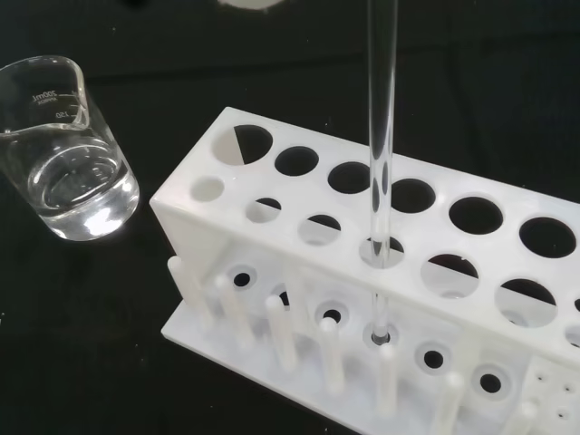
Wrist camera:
Q: I want to know how far point 240,406 is from the camera.
A: About 0.284m
Q: Measure how far point 563,336 and point 536,188 are from each other.
A: About 0.171m
Q: Please report the distance between the lens and point 536,188.
A: About 0.346m
Q: What distance is point 75,368 from the camera at?
A: About 0.308m
Q: how far is it point 499,50 to point 75,368
A: About 0.371m
Q: How far away does point 499,50 sit from the point where this was shot?
A: About 0.429m
Q: Between point 174,319 and point 184,365, what's the distance?
A: About 0.028m
